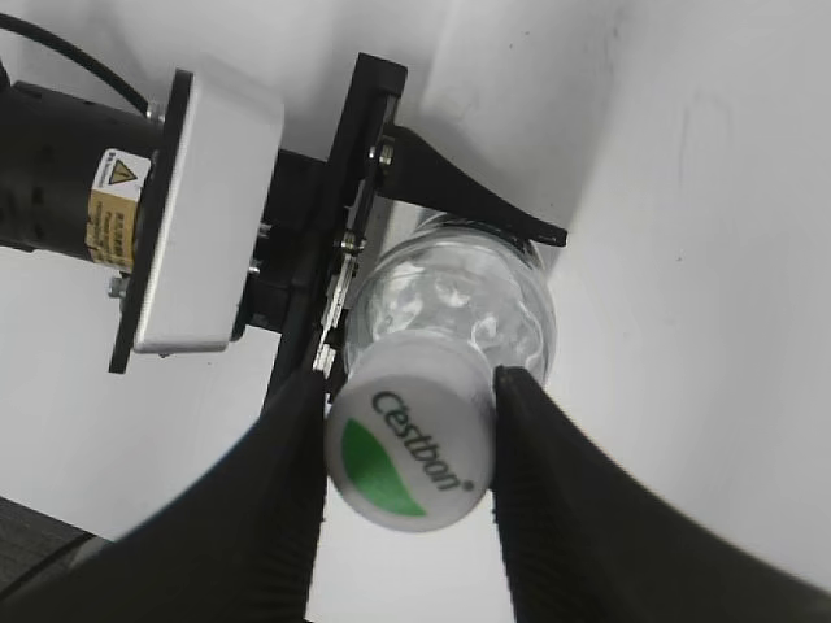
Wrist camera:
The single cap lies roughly 0.7 cm from the fingertips.
